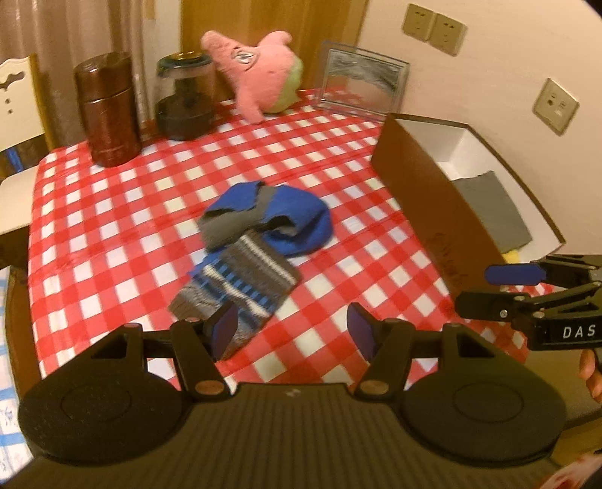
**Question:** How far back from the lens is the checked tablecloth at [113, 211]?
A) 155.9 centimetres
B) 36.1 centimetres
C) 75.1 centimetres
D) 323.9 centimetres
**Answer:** B

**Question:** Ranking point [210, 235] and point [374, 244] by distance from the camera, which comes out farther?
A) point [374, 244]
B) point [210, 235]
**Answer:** A

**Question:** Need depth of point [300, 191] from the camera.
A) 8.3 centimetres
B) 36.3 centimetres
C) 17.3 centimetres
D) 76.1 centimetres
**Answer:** B

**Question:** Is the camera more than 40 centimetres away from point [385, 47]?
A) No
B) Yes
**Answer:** B

